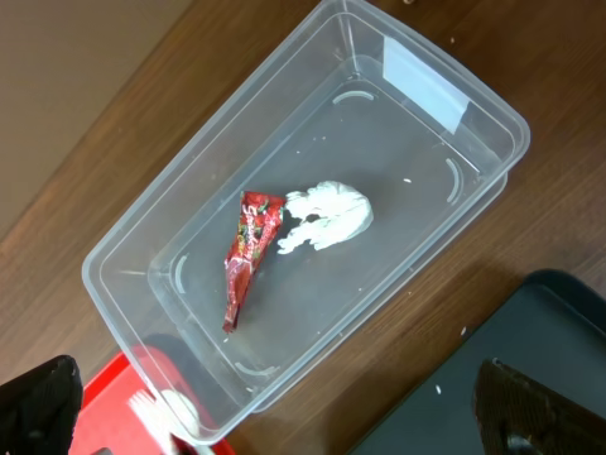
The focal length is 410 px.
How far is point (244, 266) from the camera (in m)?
0.390
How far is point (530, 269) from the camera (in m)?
0.333
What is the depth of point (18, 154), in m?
0.455
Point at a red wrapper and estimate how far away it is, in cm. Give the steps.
Pixel: (261, 206)
Endpoints: (230, 331), (265, 194)
Apparent size = √((265 - 230)² + (331 - 194)²) = 141 px
Physical size ≈ 13.4 cm
Depth = focal length × physical size / apparent size = 410 × 13.4 / 141 = 39.0 cm
